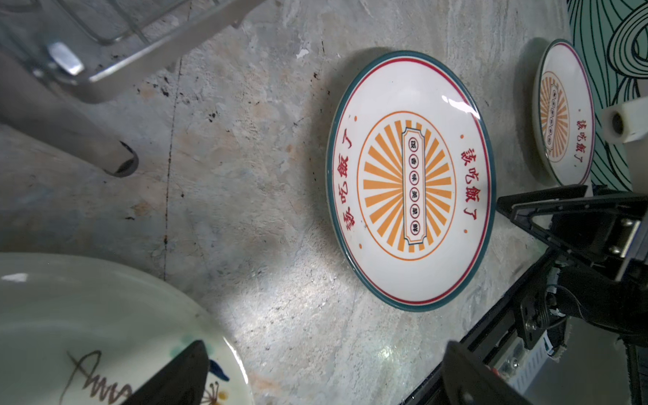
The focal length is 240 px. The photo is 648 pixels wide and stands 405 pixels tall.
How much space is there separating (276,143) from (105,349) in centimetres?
13.6

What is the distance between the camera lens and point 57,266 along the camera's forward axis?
9.9cm

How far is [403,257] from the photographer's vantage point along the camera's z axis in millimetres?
213

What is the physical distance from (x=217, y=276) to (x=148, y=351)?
0.046 m

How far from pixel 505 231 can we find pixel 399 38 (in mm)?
249

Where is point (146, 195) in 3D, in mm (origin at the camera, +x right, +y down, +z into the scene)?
(-96, -3, 133)

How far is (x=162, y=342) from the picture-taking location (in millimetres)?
123

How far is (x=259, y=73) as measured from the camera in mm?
165

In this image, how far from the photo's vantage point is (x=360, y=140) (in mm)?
194

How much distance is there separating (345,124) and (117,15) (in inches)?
5.38

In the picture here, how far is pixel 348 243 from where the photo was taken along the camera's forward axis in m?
0.172

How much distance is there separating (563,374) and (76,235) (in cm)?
60.4

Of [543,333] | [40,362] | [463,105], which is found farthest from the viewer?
[543,333]

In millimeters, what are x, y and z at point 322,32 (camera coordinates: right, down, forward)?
(-1, -119, 190)

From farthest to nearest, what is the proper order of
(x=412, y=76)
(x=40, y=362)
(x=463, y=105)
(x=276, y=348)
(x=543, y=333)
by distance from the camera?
(x=543, y=333) → (x=463, y=105) → (x=412, y=76) → (x=276, y=348) → (x=40, y=362)

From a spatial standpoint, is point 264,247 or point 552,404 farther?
point 552,404

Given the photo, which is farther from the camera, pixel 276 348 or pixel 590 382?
pixel 590 382

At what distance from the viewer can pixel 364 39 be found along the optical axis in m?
0.209

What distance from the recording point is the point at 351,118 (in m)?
0.185

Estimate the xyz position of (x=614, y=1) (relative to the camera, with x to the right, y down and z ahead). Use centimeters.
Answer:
(49.4, -31.9, 42.9)

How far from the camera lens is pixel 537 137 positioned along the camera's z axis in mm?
320

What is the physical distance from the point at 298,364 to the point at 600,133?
26.90 inches

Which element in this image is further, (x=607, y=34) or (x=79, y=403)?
(x=607, y=34)
